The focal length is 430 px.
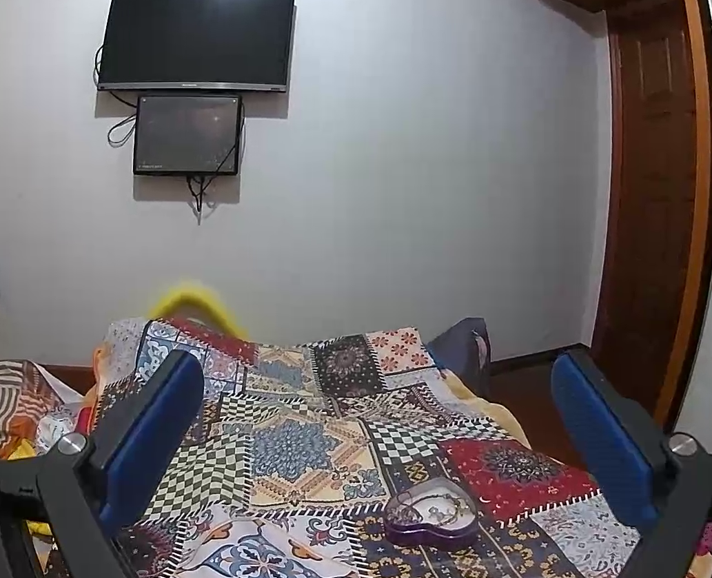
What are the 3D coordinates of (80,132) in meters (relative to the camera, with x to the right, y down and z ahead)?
(-1.066, -0.555, 1.289)

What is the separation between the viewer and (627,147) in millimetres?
1805

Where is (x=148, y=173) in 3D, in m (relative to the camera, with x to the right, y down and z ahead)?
(-0.756, -0.395, 1.358)

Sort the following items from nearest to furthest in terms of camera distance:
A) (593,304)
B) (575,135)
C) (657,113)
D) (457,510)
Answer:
(457,510)
(657,113)
(575,135)
(593,304)

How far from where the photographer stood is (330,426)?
62.2 centimetres

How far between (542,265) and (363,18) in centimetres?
148.7

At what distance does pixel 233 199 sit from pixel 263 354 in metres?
0.763

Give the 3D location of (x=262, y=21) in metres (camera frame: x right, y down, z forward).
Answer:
(-0.363, -0.979, 1.319)

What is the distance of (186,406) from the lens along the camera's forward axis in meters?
0.109

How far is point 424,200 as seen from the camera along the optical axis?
1757mm

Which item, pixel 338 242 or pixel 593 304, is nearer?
pixel 338 242

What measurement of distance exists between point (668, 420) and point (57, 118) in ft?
8.033

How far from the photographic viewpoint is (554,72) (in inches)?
71.10

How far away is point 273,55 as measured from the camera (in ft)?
4.496

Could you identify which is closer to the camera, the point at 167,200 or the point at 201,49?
the point at 201,49

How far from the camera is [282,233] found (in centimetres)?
162.2

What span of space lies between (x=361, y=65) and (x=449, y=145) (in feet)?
1.683

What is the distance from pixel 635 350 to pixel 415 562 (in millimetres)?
2034

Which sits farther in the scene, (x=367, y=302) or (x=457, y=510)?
(x=367, y=302)

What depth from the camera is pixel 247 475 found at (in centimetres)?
51.4

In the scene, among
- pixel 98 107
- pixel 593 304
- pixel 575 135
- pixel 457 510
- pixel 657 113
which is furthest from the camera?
pixel 593 304

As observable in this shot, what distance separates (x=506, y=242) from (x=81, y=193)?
1.880 metres

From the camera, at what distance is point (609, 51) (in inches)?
69.51
